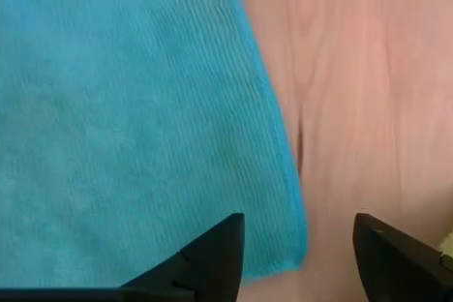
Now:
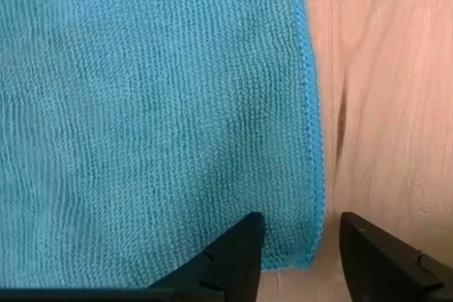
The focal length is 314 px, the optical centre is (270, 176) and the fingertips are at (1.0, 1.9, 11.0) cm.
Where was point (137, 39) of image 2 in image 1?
[128, 97]
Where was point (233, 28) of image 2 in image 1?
[207, 82]
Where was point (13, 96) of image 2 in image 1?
[23, 151]
